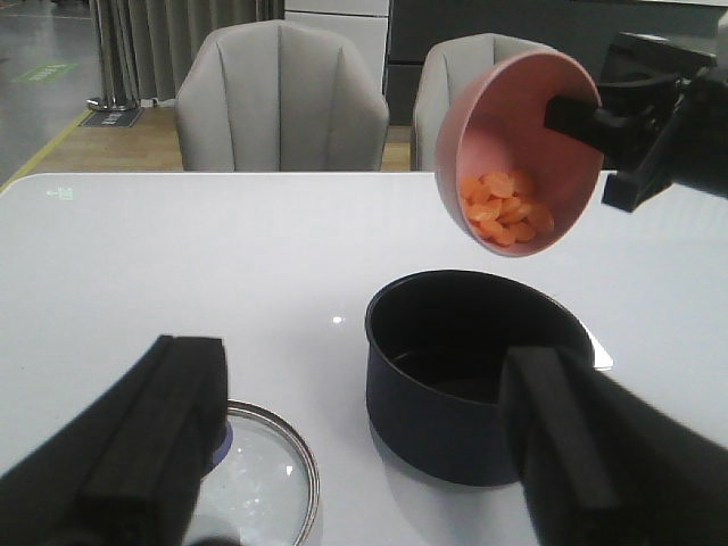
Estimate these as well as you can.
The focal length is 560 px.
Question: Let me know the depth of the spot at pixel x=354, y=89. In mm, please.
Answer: 1296 millimeters

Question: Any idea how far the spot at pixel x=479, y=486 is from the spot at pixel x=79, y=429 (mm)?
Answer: 364 millimeters

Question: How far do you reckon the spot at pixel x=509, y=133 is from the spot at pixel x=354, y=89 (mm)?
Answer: 945 millimeters

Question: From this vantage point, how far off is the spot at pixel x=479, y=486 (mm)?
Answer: 398 millimeters

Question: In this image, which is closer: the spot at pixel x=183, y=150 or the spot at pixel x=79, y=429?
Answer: the spot at pixel x=79, y=429

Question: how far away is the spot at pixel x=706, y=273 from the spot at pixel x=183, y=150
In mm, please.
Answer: 1020 millimeters

